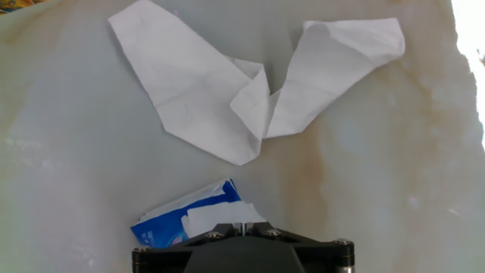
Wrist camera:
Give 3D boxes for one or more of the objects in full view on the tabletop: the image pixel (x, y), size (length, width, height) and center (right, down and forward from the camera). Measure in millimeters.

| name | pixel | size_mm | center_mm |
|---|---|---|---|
| blue tissue packet | [161, 227] | [95, 32, 55] | [-49, 69, 315] |

